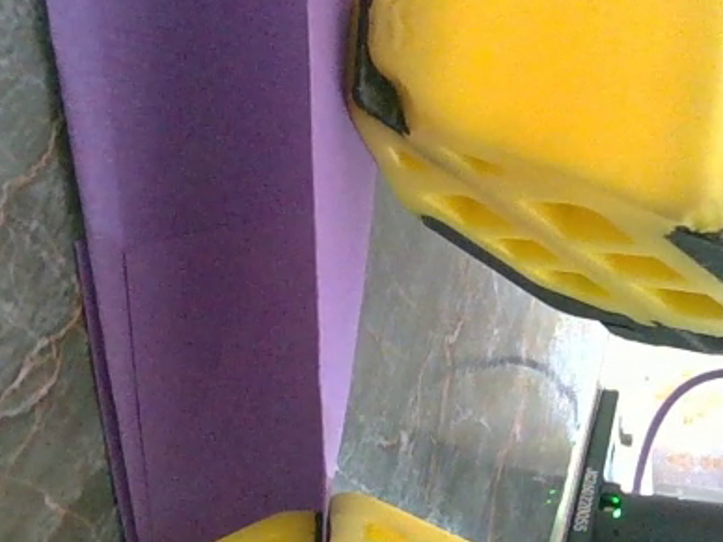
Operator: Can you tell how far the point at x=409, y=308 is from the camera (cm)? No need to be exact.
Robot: 17 centimeters.
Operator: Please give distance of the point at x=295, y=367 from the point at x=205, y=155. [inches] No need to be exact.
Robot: 1 inch.
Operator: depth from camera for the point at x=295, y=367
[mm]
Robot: 86 millimeters.
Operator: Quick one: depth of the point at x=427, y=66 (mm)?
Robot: 73 millimeters.
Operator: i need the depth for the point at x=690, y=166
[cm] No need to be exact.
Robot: 7 centimeters.
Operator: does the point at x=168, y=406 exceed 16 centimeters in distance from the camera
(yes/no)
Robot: No.
